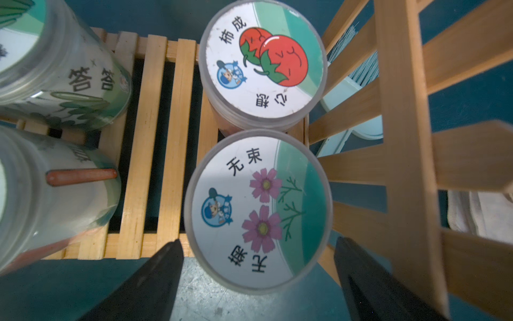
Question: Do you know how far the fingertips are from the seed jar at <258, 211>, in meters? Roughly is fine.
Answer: 0.02m.

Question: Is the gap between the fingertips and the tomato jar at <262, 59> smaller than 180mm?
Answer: Yes.

